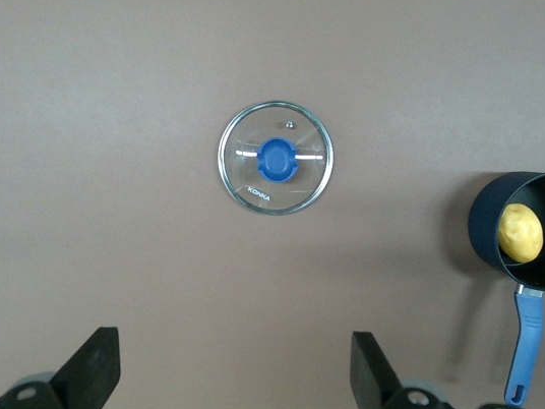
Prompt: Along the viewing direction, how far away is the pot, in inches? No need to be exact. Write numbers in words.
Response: Twenty-two inches

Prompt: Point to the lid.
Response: (x=276, y=158)

